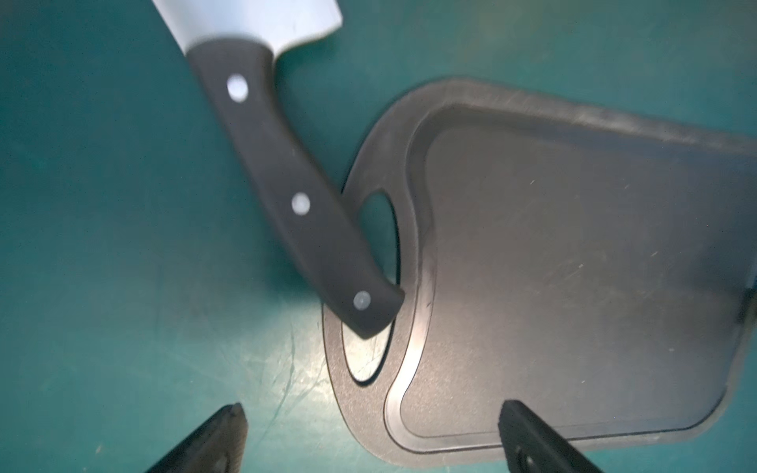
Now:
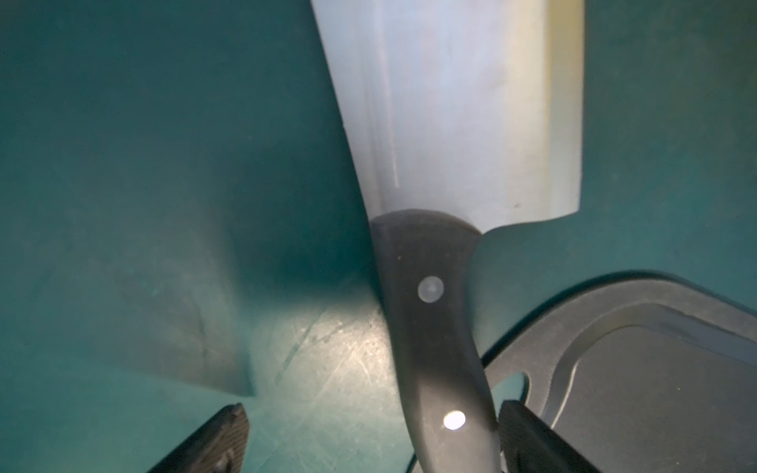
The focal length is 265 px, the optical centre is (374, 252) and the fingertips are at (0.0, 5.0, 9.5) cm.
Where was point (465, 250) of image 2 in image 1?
[255, 55]
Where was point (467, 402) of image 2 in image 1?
[309, 183]
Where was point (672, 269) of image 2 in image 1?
[460, 70]
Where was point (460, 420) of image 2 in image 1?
[306, 202]
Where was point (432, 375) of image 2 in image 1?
[263, 162]
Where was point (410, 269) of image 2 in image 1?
[216, 75]
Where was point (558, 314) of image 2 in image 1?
[382, 124]
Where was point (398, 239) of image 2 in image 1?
[202, 54]
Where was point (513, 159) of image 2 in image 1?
out of view
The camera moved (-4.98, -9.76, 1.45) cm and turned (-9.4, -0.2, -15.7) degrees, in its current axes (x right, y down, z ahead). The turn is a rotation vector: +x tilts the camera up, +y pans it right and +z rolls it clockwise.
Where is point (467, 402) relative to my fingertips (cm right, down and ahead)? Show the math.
Same point in image 1: (309, 183)
Lens distortion: small
Corrected for the turn = (309, 183) rotated by (9.4, 0.2, 15.7) degrees = (334, 118)
Disparity in y = 118 - 402 = -284 px
Pixels from centre = 118 - 252 = -134 px
Depth = (focal length * move down - pixels from centre * move ahead) / disparity = (265 * (-9.76) - (-134) * 1.45) / (-284) = (-2586.4 - (-194.3)) / (-284) = -2392.1 / (-284) = 8.4 cm
Right of the camera ~ 3.0 cm
Down from the camera ~ 4.5 cm
From the fingertips = (right, down, depth) - fingertips = (3.0, 4.5, 8.4) - (0.0, 5.0, 9.5) = (3.0, -0.5, -1.1) cm
Between the fingers? maybe
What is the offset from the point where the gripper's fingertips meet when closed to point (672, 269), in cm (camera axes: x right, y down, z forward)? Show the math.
Same point in image 1: (460, 70)
Lens distortion: small, but non-square pixels can throw off triangulation
Depth by eye ~ 10.4 cm
Right of the camera = (x - centre x) * depth / focal length = (672 - 374) * 10.4 / 265 = 11.7 cm
Down from the camera = (y - centre y) * depth / focal length = (269 - 252) * 10.4 / 265 = 0.7 cm
From the fingertips = (right, down, depth) - fingertips = (11.7, 0.7, 10.4) - (0.0, 5.0, 9.5) = (11.7, -4.3, 0.9) cm
Between the fingers? no
